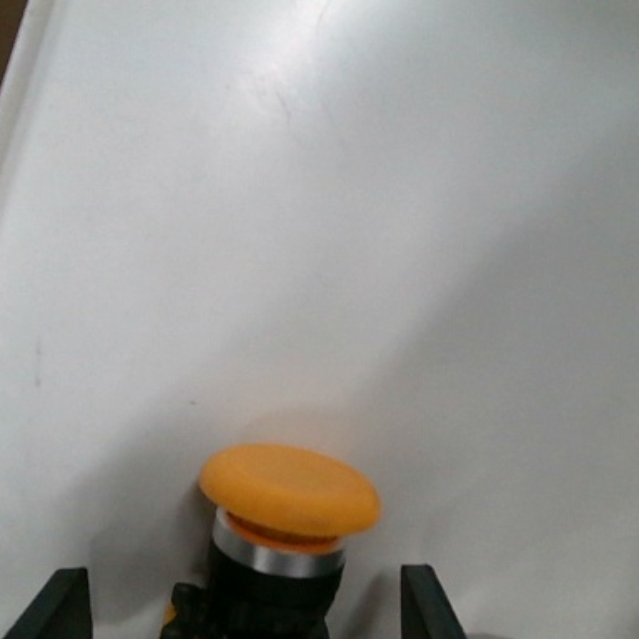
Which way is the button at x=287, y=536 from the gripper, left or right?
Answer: right
